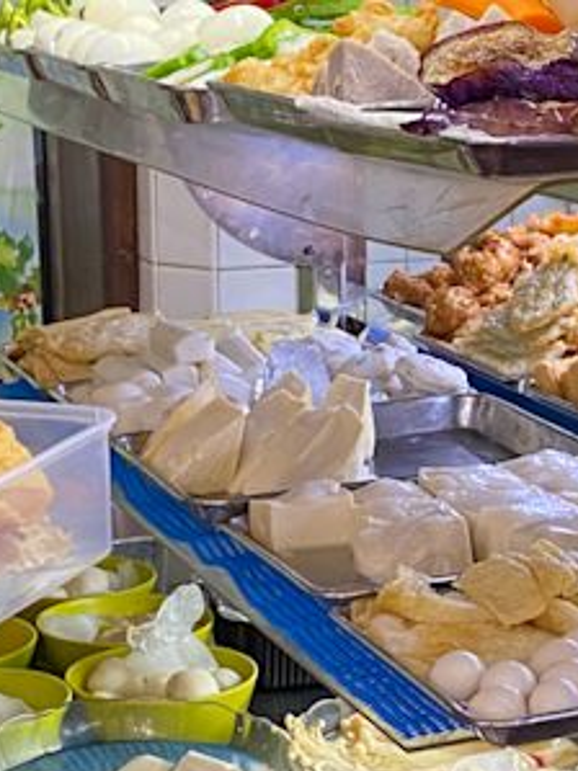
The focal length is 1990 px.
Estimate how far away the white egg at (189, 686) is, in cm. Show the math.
Edge pixels: (165, 690), (218, 682)
True size ≈ 7.1 cm
Apparent size = √((218 − 165)² + (690 − 682)²) = 54 px
Depth = focal length × true size ÷ apparent size = 1990 × 7.1 ÷ 54 = 261.6 cm
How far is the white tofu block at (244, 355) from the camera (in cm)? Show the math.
Edge pixels: (221, 335), (265, 370)
True size ≈ 8.2 cm
Apparent size = √((265 − 221)² + (370 − 335)²) = 56 px
Depth = focal length × true size ÷ apparent size = 1990 × 8.2 ÷ 56 = 291.4 cm
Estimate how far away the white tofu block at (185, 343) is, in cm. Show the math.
Edge pixels: (147, 343), (214, 343)
True size ≈ 9.6 cm
Apparent size = 214 − 147 = 67 px
Depth = focal length × true size ÷ apparent size = 1990 × 9.6 ÷ 67 = 285.1 cm
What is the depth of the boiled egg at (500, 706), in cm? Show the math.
Edge pixels: (465, 706), (526, 703)
True size ≈ 4.6 cm
Apparent size = √((526 − 465)² + (706 − 703)²) = 61 px
Depth = focal length × true size ÷ apparent size = 1990 × 4.6 ÷ 61 = 150.1 cm
